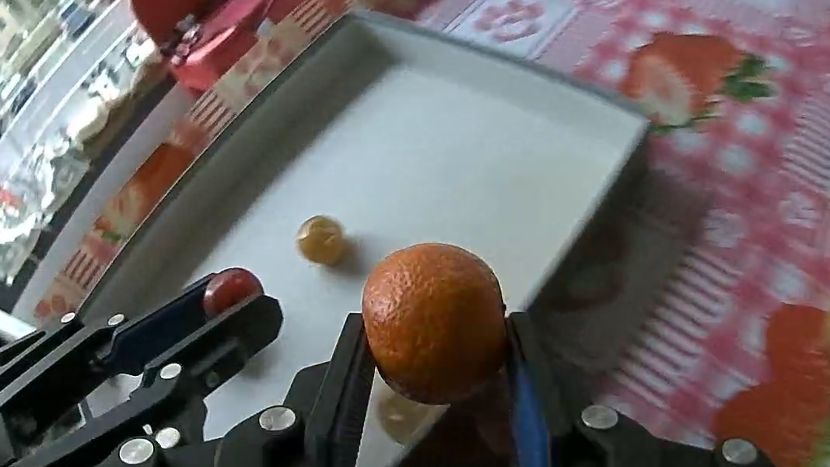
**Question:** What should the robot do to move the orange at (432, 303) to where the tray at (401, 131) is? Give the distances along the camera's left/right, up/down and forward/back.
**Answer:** left by 18 mm / up by 62 mm / forward by 163 mm

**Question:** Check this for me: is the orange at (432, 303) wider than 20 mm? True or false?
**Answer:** true

